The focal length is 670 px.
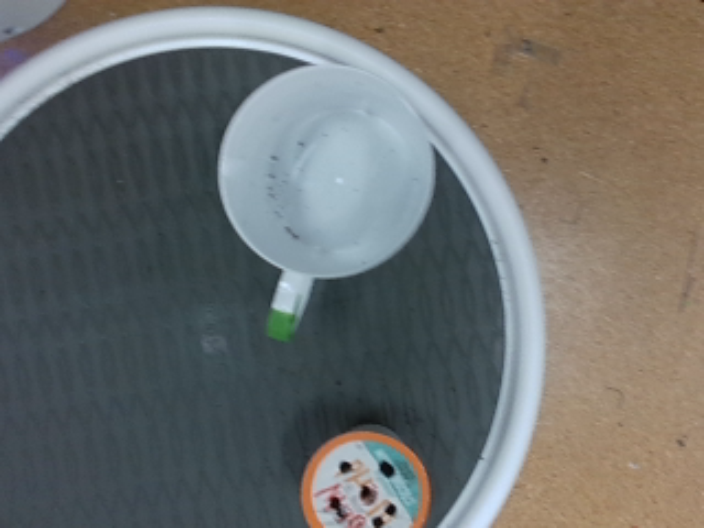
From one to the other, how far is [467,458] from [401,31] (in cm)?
30.5

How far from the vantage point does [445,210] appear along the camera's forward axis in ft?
1.012

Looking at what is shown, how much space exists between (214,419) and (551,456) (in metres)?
0.277

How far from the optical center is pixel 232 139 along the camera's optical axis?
231 mm

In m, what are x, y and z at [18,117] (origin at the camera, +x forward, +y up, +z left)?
(0.311, 0.067, 0.157)

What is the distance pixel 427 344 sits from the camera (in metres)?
0.311

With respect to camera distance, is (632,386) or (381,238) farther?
(632,386)

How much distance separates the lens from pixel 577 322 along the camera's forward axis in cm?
48.6

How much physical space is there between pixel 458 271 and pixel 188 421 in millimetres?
144

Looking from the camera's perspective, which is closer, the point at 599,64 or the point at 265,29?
the point at 265,29

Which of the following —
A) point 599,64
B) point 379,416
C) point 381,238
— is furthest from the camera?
point 599,64

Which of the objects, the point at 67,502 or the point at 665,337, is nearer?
the point at 67,502

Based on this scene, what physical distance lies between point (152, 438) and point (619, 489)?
342mm

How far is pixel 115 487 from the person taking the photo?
0.318 m

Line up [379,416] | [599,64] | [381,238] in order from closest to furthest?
[381,238], [379,416], [599,64]

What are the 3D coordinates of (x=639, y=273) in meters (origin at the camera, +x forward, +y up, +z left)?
(0.484, -0.007, -0.197)

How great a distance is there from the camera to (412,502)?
0.269 m

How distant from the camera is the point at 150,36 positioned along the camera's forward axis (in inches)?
11.87

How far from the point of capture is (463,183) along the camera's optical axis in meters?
0.306

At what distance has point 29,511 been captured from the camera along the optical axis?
320 millimetres

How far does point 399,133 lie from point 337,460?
13.7 cm

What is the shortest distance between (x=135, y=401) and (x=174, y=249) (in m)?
0.074

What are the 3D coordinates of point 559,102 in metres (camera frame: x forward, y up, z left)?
(0.480, 0.114, -0.139)
